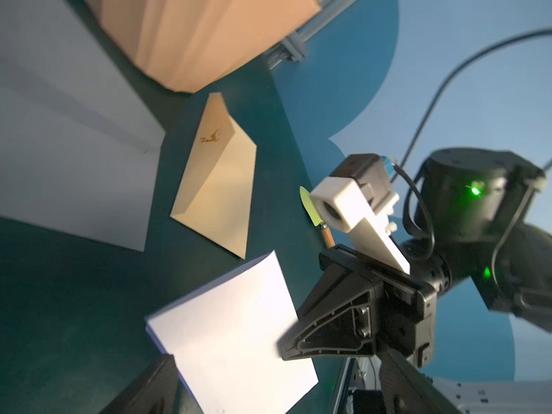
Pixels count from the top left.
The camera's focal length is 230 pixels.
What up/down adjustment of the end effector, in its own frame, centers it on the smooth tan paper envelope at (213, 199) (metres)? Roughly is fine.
Go 0.02 meters down.
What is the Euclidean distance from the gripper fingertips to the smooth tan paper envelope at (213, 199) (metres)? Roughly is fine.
My estimate: 0.23 meters.
